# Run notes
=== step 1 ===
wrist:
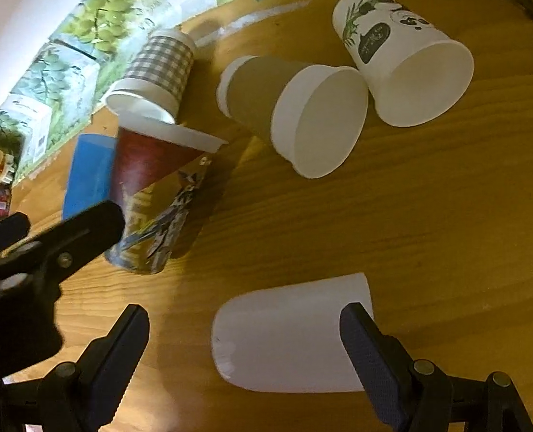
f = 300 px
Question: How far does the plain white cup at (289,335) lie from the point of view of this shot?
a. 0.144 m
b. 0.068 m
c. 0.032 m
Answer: a.

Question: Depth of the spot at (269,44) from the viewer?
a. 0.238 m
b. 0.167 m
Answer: a.

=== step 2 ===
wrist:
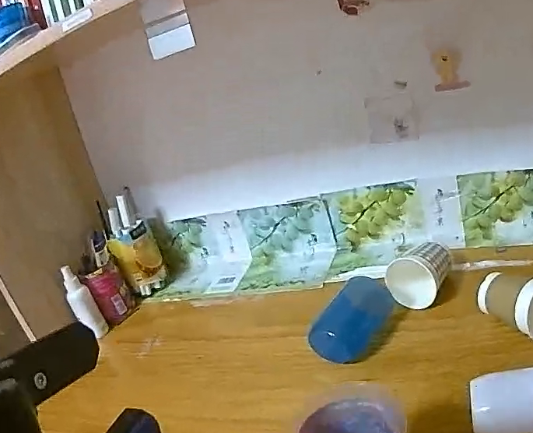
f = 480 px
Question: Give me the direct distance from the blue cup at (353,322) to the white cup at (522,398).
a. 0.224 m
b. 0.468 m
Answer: a.

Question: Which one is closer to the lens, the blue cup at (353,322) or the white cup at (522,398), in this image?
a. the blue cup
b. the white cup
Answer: b.

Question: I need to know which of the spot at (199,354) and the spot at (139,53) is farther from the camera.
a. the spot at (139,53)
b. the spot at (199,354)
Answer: a.

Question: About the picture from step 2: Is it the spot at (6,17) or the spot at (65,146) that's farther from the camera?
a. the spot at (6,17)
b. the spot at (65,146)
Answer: b.

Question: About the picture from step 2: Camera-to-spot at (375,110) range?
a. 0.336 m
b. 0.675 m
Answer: b.

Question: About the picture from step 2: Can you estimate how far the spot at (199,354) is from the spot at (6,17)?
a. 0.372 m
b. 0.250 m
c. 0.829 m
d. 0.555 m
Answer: d.

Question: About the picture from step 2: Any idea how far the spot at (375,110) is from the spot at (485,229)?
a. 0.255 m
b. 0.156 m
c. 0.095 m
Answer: a.

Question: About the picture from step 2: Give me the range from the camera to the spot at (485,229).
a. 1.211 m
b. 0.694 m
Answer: b.

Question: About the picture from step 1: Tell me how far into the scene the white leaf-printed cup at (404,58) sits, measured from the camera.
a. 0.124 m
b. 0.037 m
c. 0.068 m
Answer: a.

